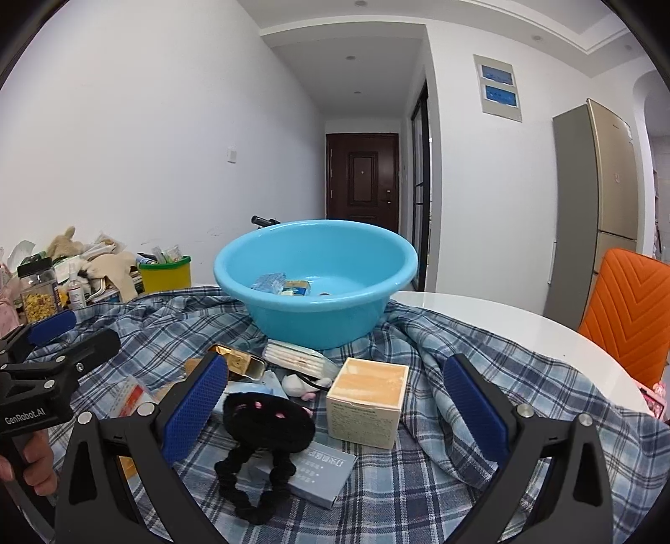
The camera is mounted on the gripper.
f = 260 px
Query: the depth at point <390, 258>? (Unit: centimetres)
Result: 42.2 centimetres
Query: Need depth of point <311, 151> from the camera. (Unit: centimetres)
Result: 310.0 centimetres
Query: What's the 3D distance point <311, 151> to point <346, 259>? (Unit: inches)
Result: 121.9 inches
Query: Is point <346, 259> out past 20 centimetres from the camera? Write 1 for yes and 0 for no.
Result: 1
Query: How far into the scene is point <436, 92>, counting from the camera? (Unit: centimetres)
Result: 123.2 centimetres
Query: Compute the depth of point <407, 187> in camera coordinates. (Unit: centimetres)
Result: 327.4 centimetres
